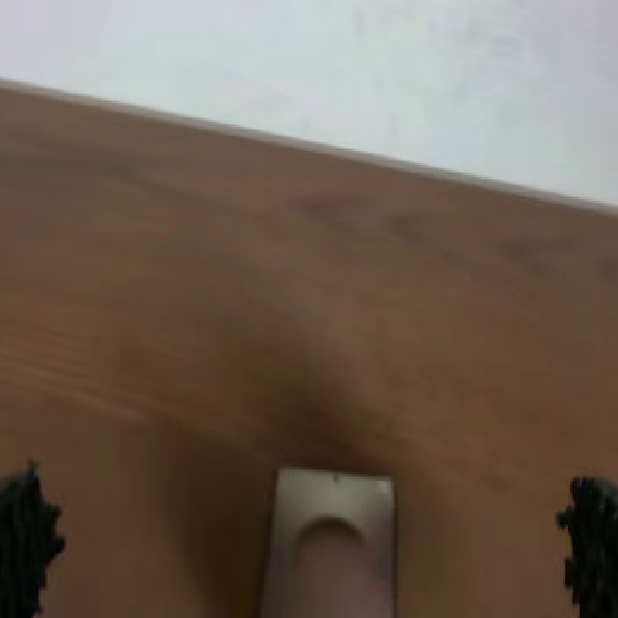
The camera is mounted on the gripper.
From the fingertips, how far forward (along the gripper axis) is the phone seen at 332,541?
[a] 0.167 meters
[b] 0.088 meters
a
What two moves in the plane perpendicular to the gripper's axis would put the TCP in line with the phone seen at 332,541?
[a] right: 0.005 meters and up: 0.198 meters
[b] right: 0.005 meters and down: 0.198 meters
b
